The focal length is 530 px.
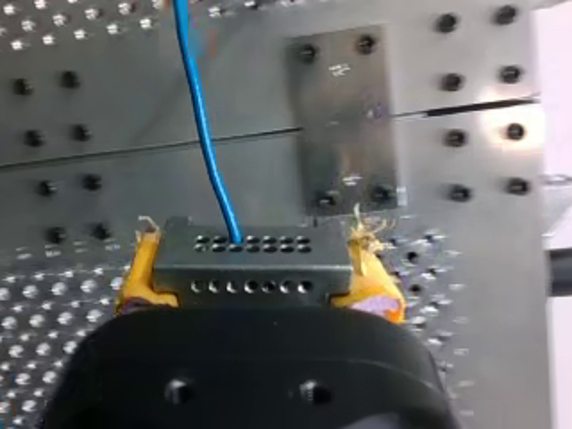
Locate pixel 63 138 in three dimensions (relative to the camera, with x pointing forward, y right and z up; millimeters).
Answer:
(320, -136, 46)

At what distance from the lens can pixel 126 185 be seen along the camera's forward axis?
322mm

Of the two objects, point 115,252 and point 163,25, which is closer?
point 163,25

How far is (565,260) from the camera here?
34.0cm

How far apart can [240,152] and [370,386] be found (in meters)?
0.250

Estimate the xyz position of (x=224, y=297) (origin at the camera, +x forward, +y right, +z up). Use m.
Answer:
(0.117, -0.014, -0.018)

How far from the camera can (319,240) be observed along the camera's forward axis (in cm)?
12.5

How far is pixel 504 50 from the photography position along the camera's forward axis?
0.958 ft

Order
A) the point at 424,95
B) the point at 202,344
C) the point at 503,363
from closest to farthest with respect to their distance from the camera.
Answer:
the point at 202,344
the point at 424,95
the point at 503,363

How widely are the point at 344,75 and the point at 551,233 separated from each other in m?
0.160

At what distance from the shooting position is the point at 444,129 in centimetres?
30.2

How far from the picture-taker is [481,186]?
306 mm

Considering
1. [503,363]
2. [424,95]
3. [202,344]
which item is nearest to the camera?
[202,344]

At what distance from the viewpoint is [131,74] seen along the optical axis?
1.017 feet

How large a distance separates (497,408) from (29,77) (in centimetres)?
34.4

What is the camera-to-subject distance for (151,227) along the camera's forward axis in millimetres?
323

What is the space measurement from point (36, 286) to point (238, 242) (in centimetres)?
26.8

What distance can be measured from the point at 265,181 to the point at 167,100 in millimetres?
75

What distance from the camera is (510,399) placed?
12.90 inches

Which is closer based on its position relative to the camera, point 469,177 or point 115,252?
point 469,177

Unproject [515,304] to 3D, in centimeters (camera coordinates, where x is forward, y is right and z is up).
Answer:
(31.7, 13.1, -5.2)

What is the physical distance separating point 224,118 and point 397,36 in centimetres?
10.5
